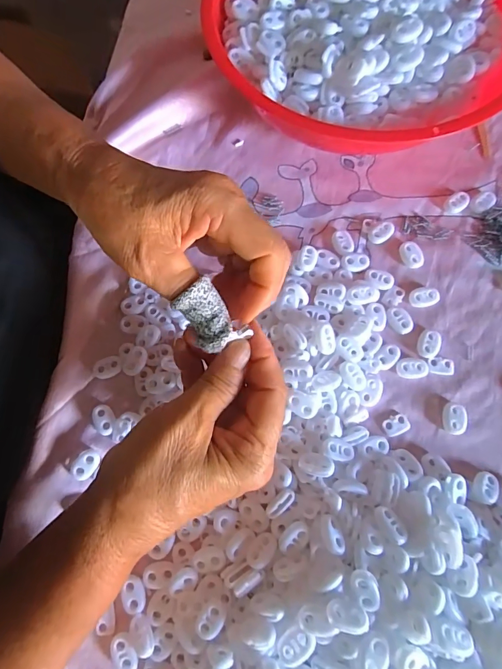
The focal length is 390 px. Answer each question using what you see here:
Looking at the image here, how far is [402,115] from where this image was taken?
0.296 m

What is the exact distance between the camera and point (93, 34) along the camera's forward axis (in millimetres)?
697

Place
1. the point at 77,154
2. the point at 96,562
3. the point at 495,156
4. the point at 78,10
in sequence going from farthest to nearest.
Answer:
the point at 78,10, the point at 495,156, the point at 77,154, the point at 96,562

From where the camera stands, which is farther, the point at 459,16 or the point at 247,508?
the point at 459,16

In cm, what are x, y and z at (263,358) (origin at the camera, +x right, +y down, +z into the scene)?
(0.5, 1.4, 22.2)

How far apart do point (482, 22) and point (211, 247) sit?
0.933 ft

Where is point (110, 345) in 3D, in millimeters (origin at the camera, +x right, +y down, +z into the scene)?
(-112, 9, 298)

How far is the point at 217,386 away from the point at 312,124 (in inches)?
7.74

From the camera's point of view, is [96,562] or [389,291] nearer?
[96,562]

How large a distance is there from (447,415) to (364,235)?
15.3 centimetres

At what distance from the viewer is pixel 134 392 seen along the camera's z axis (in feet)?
0.953

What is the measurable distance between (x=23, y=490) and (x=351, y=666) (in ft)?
0.760

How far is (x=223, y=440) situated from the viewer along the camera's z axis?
206 millimetres

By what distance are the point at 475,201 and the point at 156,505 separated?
0.340m

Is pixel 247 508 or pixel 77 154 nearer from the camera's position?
pixel 77 154

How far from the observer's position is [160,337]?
29.8 cm

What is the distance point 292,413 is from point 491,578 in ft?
0.469

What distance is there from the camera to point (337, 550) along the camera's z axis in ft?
0.783

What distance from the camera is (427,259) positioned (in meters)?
0.330

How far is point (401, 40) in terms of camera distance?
296 millimetres

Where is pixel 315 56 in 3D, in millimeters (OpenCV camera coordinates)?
(47, -208, 299)

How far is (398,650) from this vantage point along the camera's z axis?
0.223 meters

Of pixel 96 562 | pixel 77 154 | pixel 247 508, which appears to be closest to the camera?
pixel 96 562
